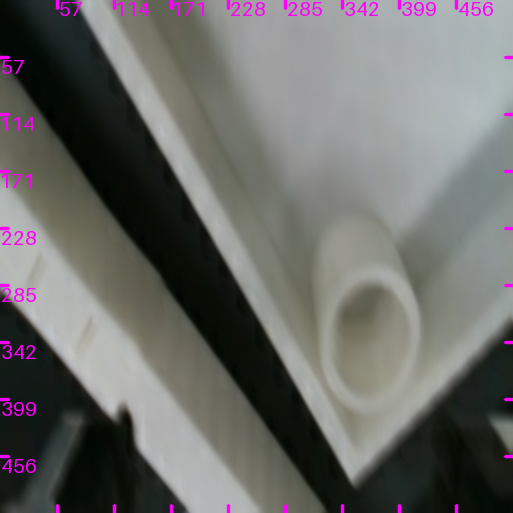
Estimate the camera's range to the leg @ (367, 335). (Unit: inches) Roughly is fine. 6
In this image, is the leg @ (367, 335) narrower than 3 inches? Yes.
